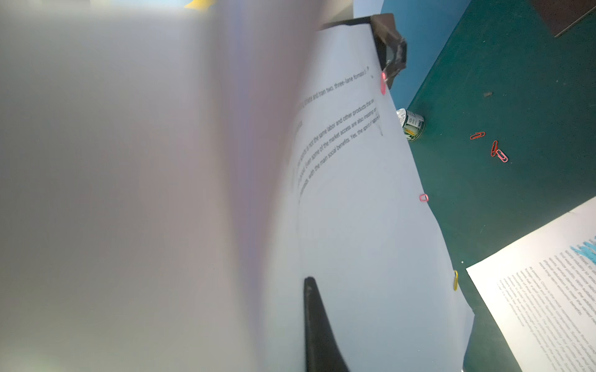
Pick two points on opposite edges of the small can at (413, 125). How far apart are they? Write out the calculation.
Real span ≈ 7.7 cm
Edges: (407, 110), (418, 137)
Span in the image = √((418 - 407)² + (137 - 110)²) = 29 px
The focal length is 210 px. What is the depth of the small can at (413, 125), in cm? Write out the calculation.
Distance from the camera = focal length · real span / span in the image = 210 · 7.7 / 29 = 55.8 cm
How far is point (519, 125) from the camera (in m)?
0.356
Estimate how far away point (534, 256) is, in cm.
29.4
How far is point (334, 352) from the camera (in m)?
0.059
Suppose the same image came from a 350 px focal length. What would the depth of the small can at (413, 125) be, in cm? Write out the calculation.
Distance from the camera = focal length · real span / span in the image = 350 · 7.7 / 29 = 92.9 cm
